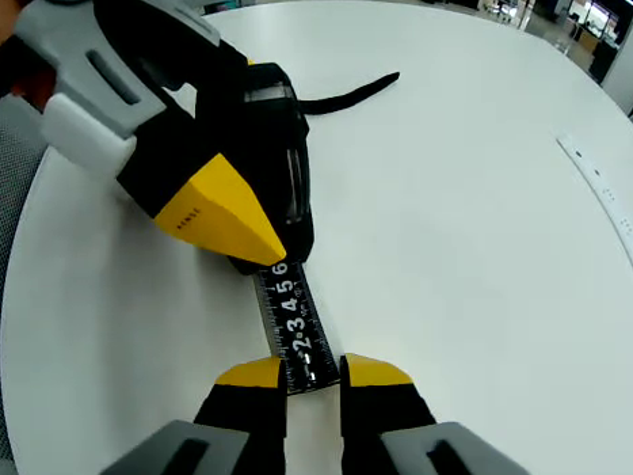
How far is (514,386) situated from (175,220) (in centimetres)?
18.6

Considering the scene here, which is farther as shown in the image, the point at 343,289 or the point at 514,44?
the point at 514,44

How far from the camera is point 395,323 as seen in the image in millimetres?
138

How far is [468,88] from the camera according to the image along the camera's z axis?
0.845 feet

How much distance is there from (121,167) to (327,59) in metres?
0.275

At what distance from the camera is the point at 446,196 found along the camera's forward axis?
0.590ft

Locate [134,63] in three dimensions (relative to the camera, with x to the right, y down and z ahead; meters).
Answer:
(-0.064, -0.060, 0.071)

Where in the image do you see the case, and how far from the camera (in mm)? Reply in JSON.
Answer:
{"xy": [274, 158], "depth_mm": 106}

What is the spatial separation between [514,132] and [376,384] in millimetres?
275

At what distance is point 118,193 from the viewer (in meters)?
0.174

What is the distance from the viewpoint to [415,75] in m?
0.261

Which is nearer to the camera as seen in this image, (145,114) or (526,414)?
(145,114)

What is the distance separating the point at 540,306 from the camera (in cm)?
14.1

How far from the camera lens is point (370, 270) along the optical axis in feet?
0.500

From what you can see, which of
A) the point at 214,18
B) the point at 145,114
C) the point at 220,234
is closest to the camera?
the point at 145,114

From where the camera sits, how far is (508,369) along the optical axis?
123 mm

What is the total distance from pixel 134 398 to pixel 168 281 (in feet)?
0.231

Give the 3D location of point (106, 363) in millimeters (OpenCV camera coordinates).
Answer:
(-118, 73, 117)
